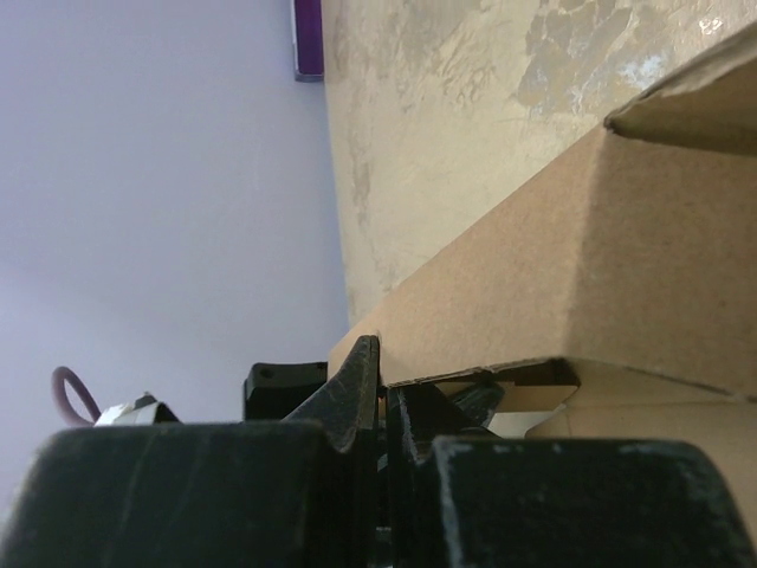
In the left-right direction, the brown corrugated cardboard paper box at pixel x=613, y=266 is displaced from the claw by 2.8 cm to the right.
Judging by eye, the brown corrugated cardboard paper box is 5.5 cm from the camera.
